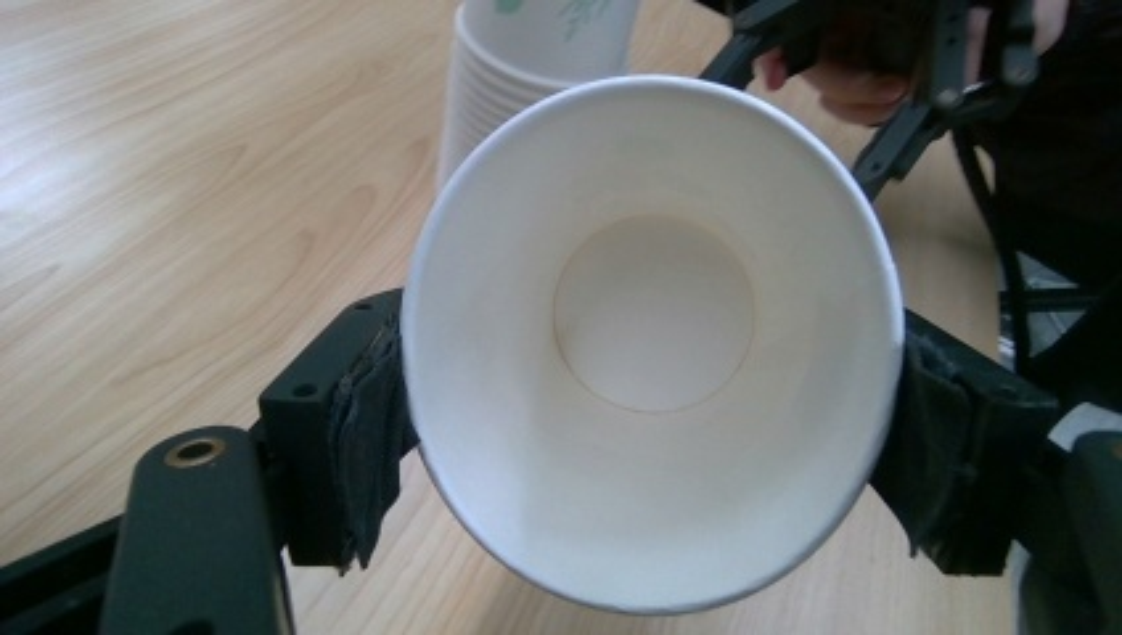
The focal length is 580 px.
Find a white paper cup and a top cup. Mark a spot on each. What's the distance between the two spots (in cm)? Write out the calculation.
White paper cup: pixel (652, 313), depth ≈ 12.0 cm
Top cup: pixel (559, 38), depth ≈ 20.4 cm
Offset across the image ≈ 10.1 cm
Depth offset = 20.4 − 12.0 = 8.4 cm
Straight-line distance = √(offset across the image² + depth offset²) = √(10.1² + 8.4²) = 13.1 cm
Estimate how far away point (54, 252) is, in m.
0.231
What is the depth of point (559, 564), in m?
0.083
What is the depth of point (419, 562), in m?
0.197
